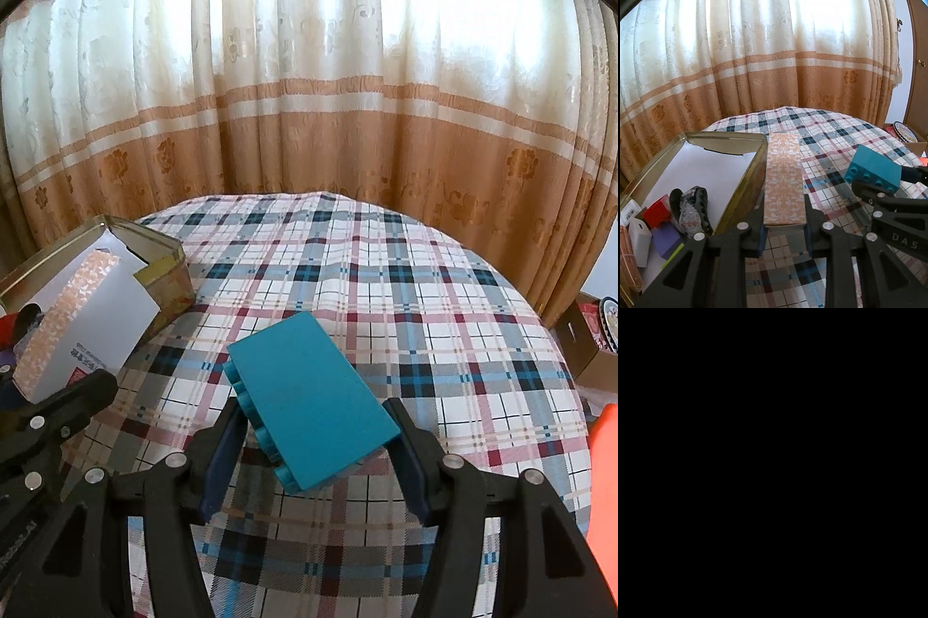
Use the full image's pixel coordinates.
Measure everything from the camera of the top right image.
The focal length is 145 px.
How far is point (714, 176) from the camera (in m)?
0.206
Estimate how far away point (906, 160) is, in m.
0.206
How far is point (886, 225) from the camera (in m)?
0.072
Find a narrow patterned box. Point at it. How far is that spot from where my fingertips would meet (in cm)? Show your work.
Where the fingertips would meet: pixel (785, 199), depth ≈ 13.1 cm
Narrow patterned box: pixel (784, 180), depth ≈ 9.6 cm
Forward = object depth - fingertip depth = 9.6 - 13.1 = -3.5 cm
Right of the fingertips ≈ 0.0 cm
Down from the fingertips ≈ -2.3 cm
Straight-line distance = √(forward² + right² + down²) = √((-3.5)² + 0.0² + (-2.3)²) = 4.2 cm
